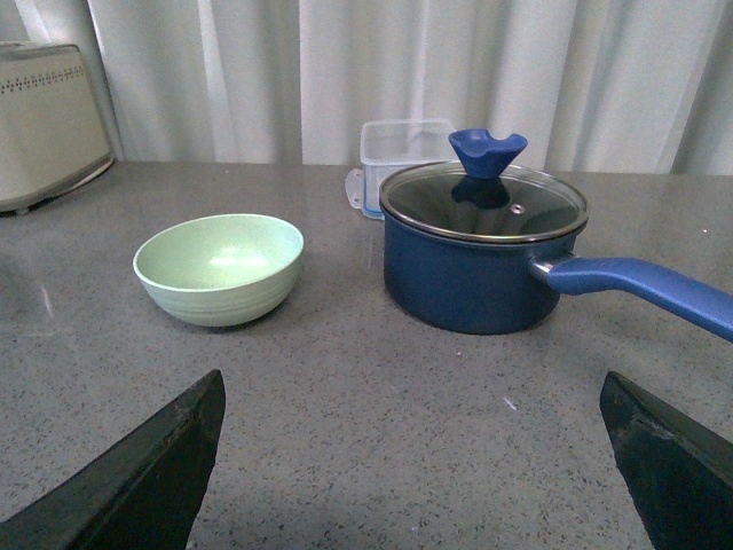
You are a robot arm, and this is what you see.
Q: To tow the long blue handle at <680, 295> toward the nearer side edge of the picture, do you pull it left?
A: no
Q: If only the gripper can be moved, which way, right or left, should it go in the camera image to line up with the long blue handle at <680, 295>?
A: right
